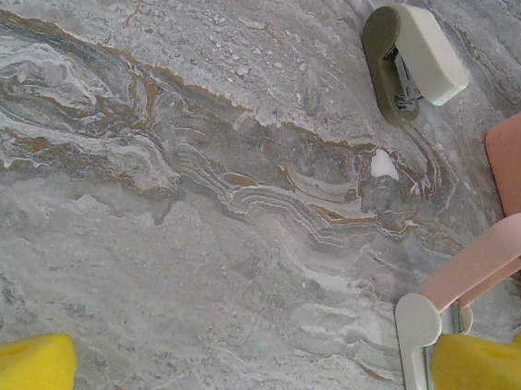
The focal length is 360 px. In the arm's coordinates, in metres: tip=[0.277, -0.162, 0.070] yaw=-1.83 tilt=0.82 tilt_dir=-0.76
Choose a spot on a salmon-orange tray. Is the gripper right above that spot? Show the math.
Salmon-orange tray: at (516, 172)
Where the gripper would land: (186, 339)
Offset right in the image ≈ 0.217 m
Offset up in the image ≈ 0.102 m
Image right, in the arm's axes = (cos(yaw), sin(yaw)) = (cos(-1.83), sin(-1.83)) = (-0.256, -0.967)
Image up, in the arm's axes = (-sin(yaw), cos(yaw)) = (0.967, -0.256)
Move = offset right · image right + offset up · image up = 0.217 · (-0.256, -0.967) + 0.102 · (0.967, -0.256) = (0.043, -0.236) m
Goal = tip + move = (0.277, -0.162) + (0.043, -0.236) = (0.320, -0.398) m
Distance to move = √(0.043² + (-0.236)²) = 0.240 m
Lined up (within 0.02 m)? 0.240 ≥ 0.02, so no
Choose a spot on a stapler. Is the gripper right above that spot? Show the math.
Stapler: at (419, 338)
Where the gripper would land: (186, 339)
Offset right in the image ≈ 0.117 m
Offset up in the image ≈ -0.002 m
Image right, in the arm's axes = (cos(yaw), sin(yaw)) = (cos(-1.83), sin(-1.83)) = (-0.256, -0.967)
Image up, in the arm's axes = (-sin(yaw), cos(yaw)) = (0.967, -0.256)
Move = offset right · image right + offset up · image up = 0.117 · (-0.256, -0.967) + (-0.002) · (0.967, -0.256) = (-0.032, -0.113) m
Goal = tip + move = (0.277, -0.162) + (-0.032, -0.113) = (0.245, -0.275) m
Distance to move = √((-0.032)² + (-0.113)²) = 0.117 m
Lined up (within 0.02 m)? 0.117 ≥ 0.02, so no
